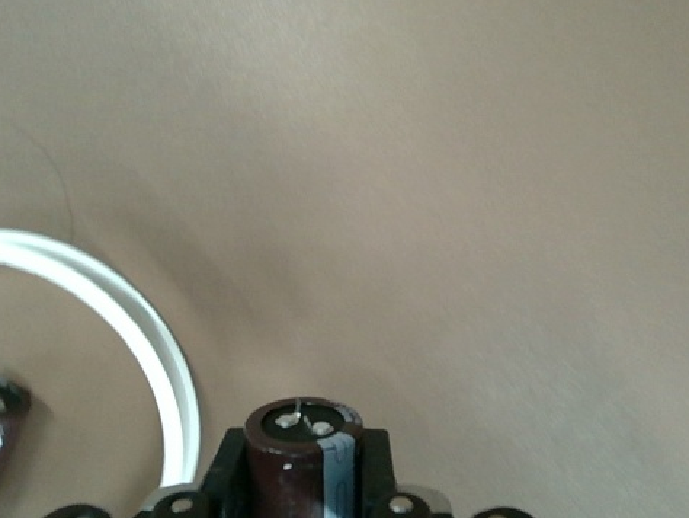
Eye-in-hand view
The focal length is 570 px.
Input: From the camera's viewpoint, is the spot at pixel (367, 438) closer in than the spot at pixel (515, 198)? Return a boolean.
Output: true
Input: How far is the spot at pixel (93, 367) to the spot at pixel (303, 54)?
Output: 156 mm
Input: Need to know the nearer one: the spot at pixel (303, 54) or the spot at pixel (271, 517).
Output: the spot at pixel (271, 517)
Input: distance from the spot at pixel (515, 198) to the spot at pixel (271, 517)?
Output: 150 mm
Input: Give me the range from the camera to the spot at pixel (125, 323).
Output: 210 mm
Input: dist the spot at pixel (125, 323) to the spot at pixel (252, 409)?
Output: 66 mm
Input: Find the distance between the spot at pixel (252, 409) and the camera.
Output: 240 mm
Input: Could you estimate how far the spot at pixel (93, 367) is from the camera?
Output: 238 mm
